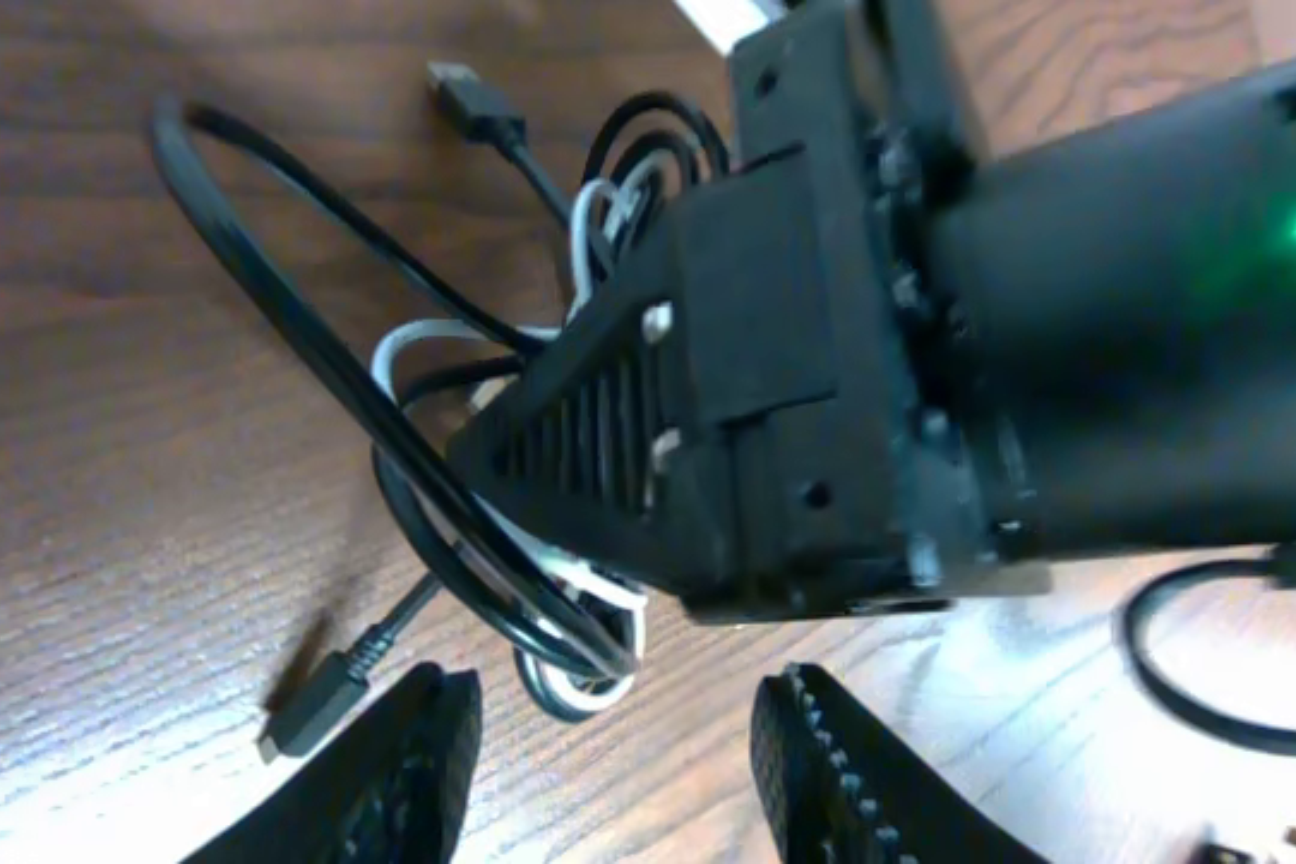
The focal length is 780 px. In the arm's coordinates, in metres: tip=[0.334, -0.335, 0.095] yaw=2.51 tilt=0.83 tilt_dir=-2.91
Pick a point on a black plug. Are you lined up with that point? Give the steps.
Black plug: at (318, 706)
Where the gripper would land, going straight down: (358, 629)
Offset right in the image ≈ -0.008 m
Offset up in the image ≈ -0.016 m
Image right, in the arm's axes = (cos(yaw), sin(yaw)) = (cos(2.51), sin(2.51)) = (-0.807, 0.590)
Image up, in the arm's axes = (-sin(yaw), cos(yaw)) = (-0.590, -0.807)
Move = offset right × image right + offset up × image up = -0.008 × (-0.807, 0.590) + (-0.016) × (-0.590, -0.807) = (0.016, 0.008) m
Goal = tip + move = (0.334, -0.335) + (0.016, 0.008) = (0.350, -0.327) m
Length of the move = √(0.016² + 0.008²) = 0.018 m
Lined up (within 0.02 m)? 0.018 < 0.02, so yes
